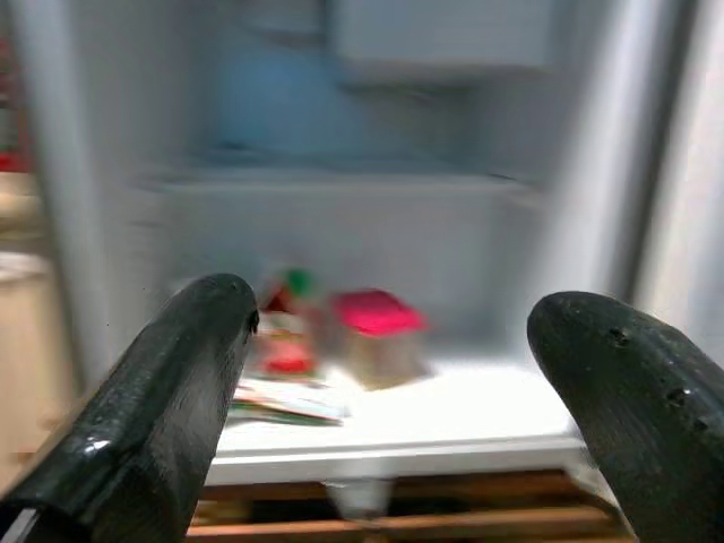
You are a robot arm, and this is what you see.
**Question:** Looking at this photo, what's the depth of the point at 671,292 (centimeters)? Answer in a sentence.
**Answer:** As far as I can tell, the point at 671,292 is 26.0 centimeters from the camera.

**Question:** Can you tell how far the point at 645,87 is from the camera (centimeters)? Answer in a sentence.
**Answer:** Measured from the camera, the point at 645,87 is 29.6 centimeters away.

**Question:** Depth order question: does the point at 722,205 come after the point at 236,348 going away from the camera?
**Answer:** Yes

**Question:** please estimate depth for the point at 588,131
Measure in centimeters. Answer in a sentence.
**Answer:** The point at 588,131 sits 34.3 centimeters from the camera.

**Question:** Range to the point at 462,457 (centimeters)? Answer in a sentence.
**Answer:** From the lens, the point at 462,457 is about 36.5 centimeters away.

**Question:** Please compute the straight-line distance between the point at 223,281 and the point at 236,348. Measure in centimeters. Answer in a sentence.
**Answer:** In the real scene, the point at 223,281 and the point at 236,348 are separated by 1.4 centimeters, point to point.

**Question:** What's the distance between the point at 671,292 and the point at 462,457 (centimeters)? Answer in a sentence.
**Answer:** The 3D distance between the point at 671,292 and the point at 462,457 comes to 19.8 centimeters.

